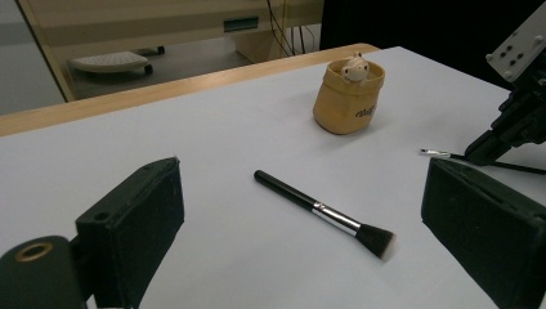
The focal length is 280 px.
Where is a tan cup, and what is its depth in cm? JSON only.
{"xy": [344, 110], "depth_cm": 35.0}
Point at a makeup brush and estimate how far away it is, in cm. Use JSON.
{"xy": [374, 237], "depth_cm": 24.0}
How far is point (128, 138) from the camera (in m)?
0.34
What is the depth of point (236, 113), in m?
0.40
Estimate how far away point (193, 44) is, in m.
2.26
